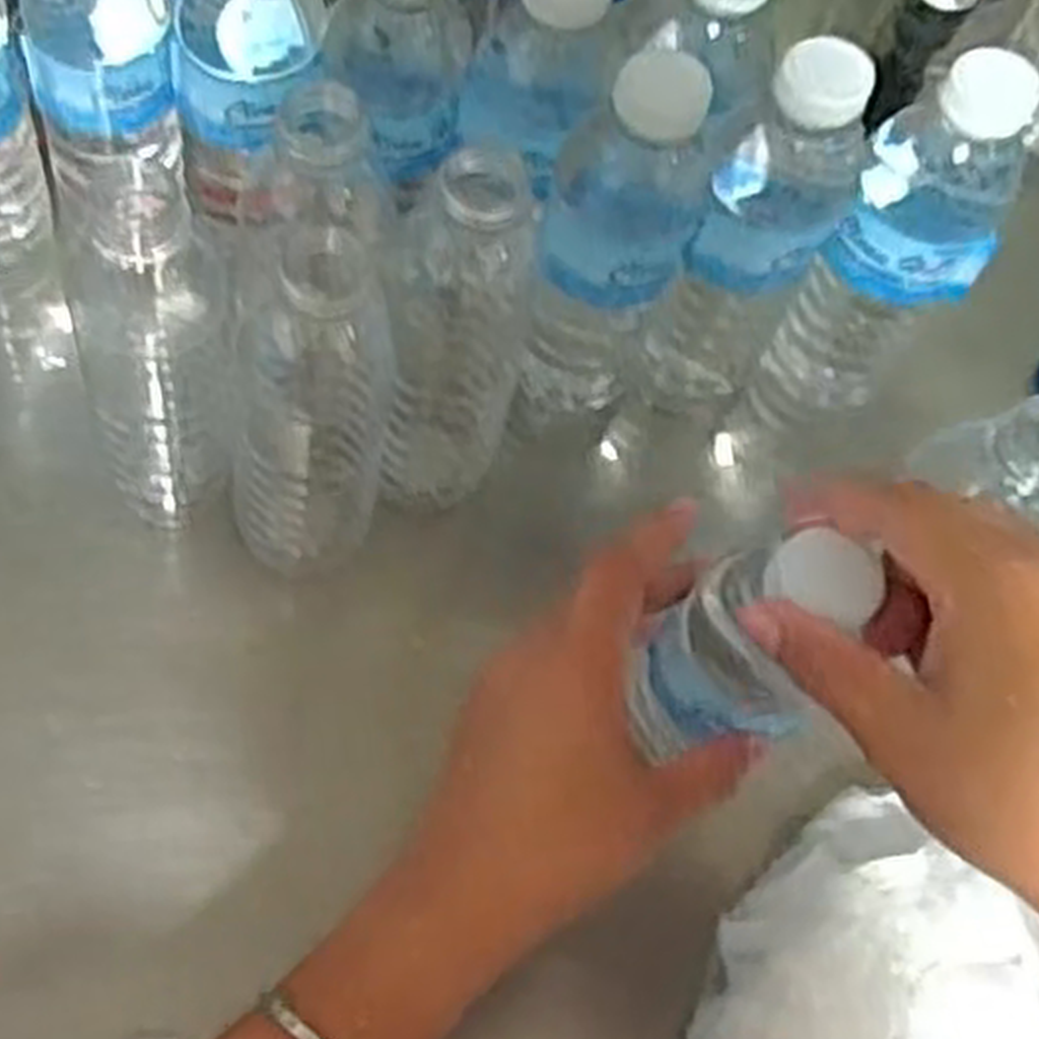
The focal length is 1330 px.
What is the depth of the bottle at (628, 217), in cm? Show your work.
Endpoints: (673, 49), (547, 428)
Physical span ~ 15.7 cm
Span in the image = sqrt((673 - 547)**2 + (428 - 49)**2) = 399 px
Distance = focal length * physical span / span in the image = 1330 * 15.7 / 399 = 52.3 cm
